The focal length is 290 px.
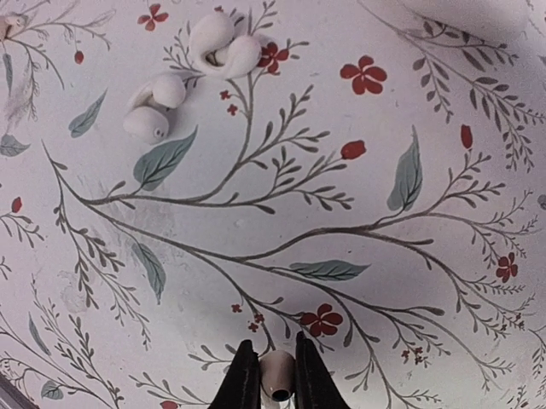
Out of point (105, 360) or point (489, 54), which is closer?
point (489, 54)

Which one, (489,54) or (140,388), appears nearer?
(489,54)

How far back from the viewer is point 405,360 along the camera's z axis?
0.347ft

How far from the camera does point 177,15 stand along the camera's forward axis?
0.332 feet

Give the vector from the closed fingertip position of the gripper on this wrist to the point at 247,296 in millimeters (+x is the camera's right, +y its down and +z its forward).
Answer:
(-11, -16, 15)

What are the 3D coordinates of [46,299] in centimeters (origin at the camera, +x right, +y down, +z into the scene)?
(-12.2, 5.2, 11.7)

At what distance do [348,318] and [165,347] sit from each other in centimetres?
8.0

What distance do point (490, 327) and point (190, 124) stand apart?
16.0 cm

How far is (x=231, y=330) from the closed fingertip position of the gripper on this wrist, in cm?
2.5

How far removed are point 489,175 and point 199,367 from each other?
150mm

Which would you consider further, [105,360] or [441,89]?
[105,360]

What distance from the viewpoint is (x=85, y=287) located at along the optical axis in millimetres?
114

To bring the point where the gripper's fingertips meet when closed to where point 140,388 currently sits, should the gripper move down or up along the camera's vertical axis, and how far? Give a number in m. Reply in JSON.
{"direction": "down", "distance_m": 0.042}

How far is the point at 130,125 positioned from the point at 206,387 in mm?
116

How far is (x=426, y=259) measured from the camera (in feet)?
0.335

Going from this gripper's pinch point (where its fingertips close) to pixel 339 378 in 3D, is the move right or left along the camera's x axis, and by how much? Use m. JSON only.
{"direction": "right", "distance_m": 0.027}

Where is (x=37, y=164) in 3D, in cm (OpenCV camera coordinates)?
(-11.8, -1.9, 11.1)

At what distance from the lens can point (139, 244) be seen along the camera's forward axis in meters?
0.110

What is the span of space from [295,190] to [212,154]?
3.3 cm

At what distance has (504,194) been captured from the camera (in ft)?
0.320

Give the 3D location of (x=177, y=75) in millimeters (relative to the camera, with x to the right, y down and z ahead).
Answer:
(-36, -47, 96)

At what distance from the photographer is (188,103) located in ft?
0.341

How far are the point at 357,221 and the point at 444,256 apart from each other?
0.132 ft

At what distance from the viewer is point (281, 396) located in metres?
0.072

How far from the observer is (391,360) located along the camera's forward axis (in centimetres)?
10.6
